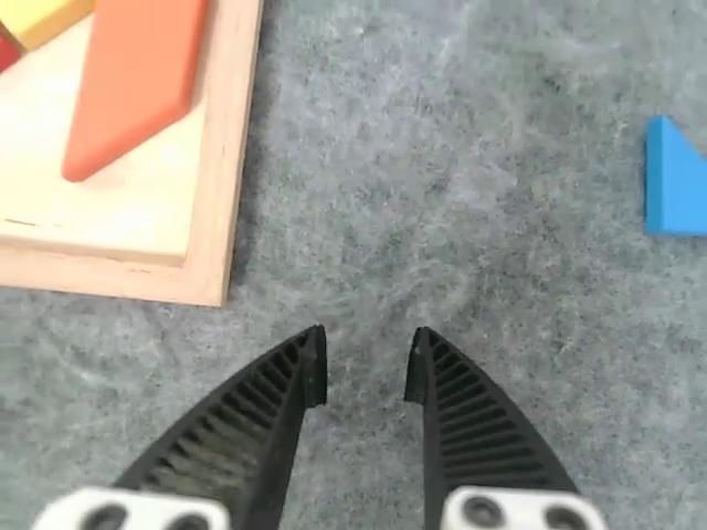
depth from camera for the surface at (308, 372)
The camera is separated from the surface at (308, 372) by 11.3 centimeters.
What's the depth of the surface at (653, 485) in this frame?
The distance between the lens and the surface at (653, 485) is 14.9 centimeters.
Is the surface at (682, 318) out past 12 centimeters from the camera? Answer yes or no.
yes
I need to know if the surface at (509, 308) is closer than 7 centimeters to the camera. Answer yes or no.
no
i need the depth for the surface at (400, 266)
The distance between the lens and the surface at (400, 266) is 14.4 centimeters.
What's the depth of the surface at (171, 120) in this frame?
The distance between the lens and the surface at (171, 120) is 13.6 centimeters.
